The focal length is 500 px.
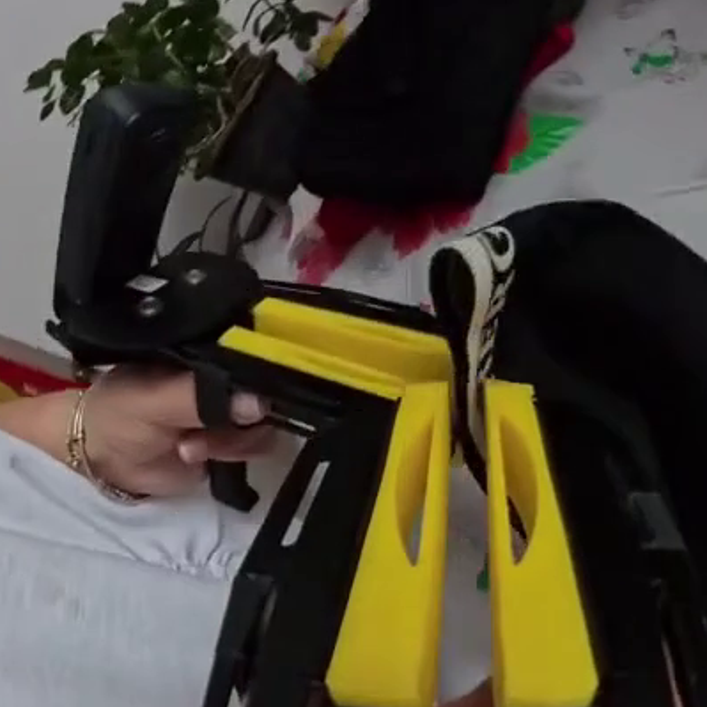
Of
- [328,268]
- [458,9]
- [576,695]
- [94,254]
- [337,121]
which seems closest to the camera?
[576,695]

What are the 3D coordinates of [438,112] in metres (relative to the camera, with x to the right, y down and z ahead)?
(0.075, -0.231, 0.444)

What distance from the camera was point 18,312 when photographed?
1050 millimetres

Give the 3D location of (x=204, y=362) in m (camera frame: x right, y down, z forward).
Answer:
(-0.051, 0.003, 0.168)

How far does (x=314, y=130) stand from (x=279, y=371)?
0.472 meters

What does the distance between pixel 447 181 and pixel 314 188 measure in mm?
177

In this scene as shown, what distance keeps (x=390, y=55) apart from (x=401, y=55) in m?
0.014

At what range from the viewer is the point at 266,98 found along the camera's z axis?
2.372 ft

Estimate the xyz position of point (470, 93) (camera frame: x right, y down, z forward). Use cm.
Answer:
(10.3, -24.8, 42.9)

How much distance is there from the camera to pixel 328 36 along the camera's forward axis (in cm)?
72.7

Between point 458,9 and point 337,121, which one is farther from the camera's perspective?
point 337,121

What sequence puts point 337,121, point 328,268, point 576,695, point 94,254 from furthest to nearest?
point 328,268
point 337,121
point 94,254
point 576,695

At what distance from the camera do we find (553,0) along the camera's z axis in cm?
40.5

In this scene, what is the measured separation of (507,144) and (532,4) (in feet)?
0.490

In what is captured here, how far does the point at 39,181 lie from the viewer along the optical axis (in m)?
0.995

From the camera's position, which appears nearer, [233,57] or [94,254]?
[94,254]

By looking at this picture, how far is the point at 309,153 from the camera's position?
55.5cm

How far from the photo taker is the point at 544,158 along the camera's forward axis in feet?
1.307

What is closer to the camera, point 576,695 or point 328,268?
point 576,695

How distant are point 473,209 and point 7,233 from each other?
3.499 ft

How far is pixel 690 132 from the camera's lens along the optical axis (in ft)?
0.928

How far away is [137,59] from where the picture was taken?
2.249 feet

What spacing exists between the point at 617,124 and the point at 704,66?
0.087 meters
